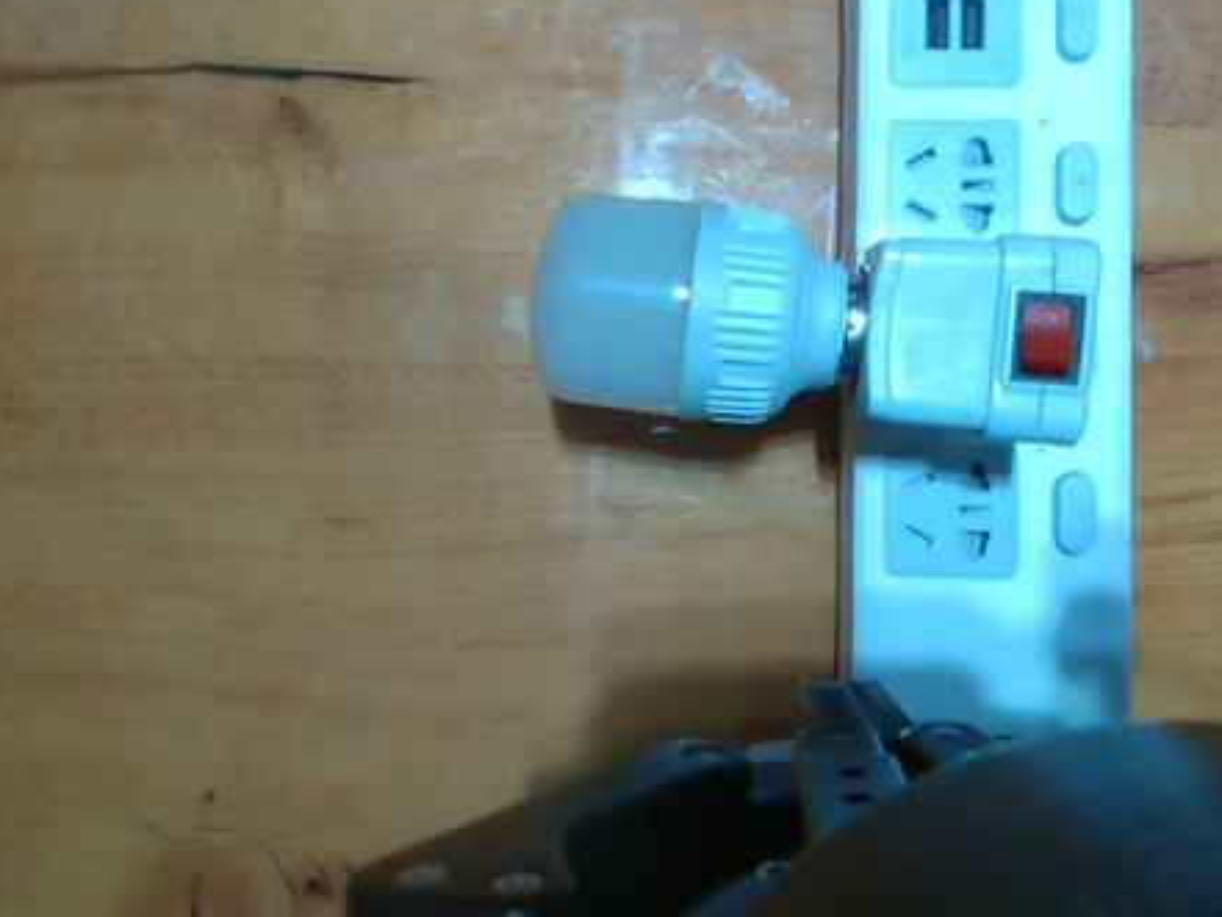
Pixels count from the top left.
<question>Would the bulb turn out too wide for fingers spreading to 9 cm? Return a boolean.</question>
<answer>false</answer>
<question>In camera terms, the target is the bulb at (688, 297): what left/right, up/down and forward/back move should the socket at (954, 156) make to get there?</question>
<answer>left by 7.1 cm, down by 4.2 cm, back by 5.7 cm</answer>
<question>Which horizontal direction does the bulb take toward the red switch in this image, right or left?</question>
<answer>right</answer>
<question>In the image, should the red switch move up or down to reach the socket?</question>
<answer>up</answer>
